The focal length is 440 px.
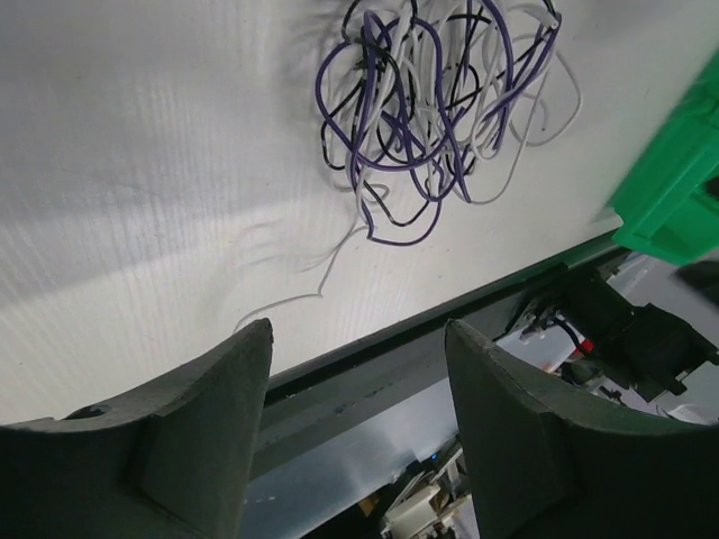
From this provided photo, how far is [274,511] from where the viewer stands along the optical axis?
52.4 centimetres

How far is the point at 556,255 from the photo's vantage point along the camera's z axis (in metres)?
0.43

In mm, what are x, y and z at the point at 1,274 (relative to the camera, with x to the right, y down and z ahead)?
(-114, -1, 138)

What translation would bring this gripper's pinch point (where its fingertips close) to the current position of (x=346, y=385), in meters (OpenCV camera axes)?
(-0.011, 0.072, 0.210)

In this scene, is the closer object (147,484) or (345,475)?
(147,484)

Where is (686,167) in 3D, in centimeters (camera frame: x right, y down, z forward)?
(25.2, -8.4, 33.8)

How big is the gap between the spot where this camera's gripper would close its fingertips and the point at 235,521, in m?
0.07

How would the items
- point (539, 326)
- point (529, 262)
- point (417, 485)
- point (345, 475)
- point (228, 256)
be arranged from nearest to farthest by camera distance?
point (228, 256) → point (529, 262) → point (539, 326) → point (345, 475) → point (417, 485)

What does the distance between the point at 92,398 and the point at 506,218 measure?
26.8cm

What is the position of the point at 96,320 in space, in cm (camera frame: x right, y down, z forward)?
(-10.5, 1.7, 17.3)

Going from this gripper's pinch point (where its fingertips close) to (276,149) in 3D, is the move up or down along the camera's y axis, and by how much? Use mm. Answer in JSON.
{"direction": "up", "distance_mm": 64}

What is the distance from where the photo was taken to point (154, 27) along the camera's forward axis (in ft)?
0.37

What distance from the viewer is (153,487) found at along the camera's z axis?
0.211 ft

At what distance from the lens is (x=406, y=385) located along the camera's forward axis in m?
0.45

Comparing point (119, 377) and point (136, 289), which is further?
point (119, 377)

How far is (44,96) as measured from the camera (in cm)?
11.1

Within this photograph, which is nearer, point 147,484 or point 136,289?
point 147,484

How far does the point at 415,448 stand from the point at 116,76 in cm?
71.9

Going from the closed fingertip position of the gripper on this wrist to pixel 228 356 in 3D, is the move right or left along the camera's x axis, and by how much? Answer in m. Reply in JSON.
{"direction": "left", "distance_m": 0.030}

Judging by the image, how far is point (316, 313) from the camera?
0.26 metres

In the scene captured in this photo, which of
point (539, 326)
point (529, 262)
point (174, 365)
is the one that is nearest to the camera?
point (174, 365)

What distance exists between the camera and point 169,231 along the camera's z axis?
162 millimetres

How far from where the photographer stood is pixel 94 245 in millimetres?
149

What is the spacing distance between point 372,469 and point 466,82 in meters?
0.61

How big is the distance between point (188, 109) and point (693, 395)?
48.6 cm

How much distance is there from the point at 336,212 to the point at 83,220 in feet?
0.33

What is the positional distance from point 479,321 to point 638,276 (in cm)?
47.1
